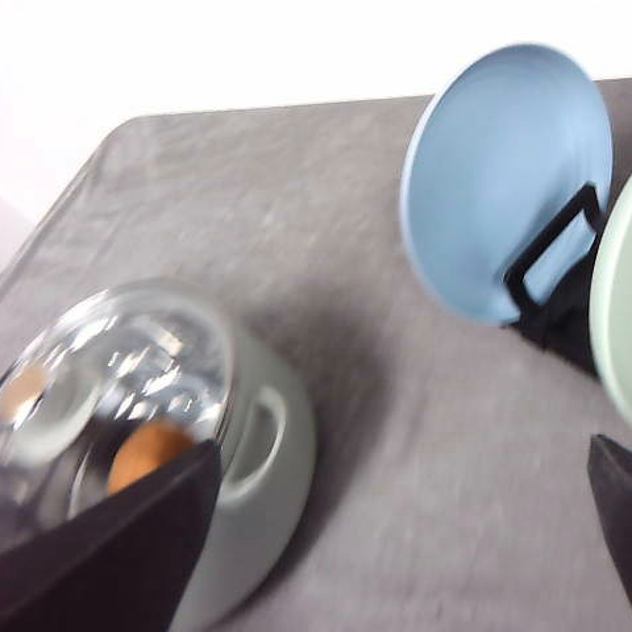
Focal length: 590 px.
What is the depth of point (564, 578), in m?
0.389
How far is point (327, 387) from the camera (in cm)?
54.3
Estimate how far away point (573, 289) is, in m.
0.483
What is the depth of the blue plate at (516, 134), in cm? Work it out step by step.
Physical span ≈ 19.5 cm
Edge pixels: (420, 278), (582, 73)
Apparent span = √((582 - 420)² + (278 - 73)²) = 261 px
Distance = focal length · physical span / apparent span = 590 · 19.5 / 261 = 44.1 cm
